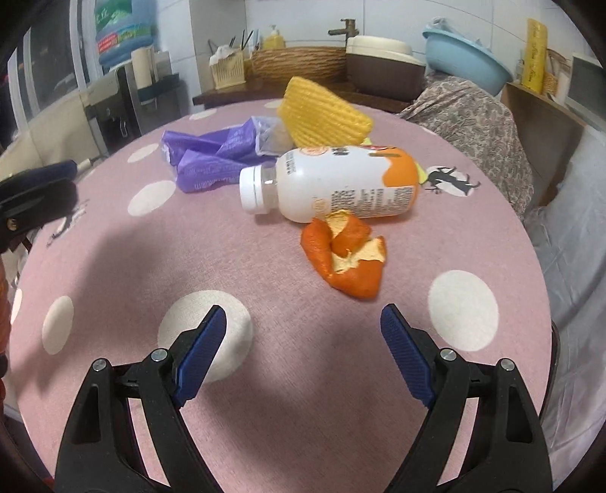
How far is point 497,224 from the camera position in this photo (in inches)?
7.82

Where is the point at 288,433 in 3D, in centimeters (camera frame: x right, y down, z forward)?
(-0.8, 10.4, 9.8)

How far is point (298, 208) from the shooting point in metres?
0.169

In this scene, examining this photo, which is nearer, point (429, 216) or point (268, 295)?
point (268, 295)

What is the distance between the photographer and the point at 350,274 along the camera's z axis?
14.3 cm

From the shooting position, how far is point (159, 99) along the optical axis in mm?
675

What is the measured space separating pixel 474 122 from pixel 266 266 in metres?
0.706

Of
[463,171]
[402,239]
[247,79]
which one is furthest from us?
[247,79]

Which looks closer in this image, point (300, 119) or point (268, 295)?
point (268, 295)

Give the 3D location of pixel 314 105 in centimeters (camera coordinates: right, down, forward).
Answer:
(1.0, -12.3, 18.0)

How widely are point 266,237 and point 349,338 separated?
0.104 metres

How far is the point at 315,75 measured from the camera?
61.3cm

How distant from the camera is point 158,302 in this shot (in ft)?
0.498

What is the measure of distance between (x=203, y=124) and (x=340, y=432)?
1.704ft

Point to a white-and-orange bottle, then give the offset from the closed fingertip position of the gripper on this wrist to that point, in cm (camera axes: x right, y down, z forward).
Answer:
(333, 184), offset (2.0, -7.9, 3.1)

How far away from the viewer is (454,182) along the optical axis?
248 millimetres

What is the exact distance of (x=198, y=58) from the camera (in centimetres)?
64.2

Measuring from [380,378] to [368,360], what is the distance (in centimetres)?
1.4
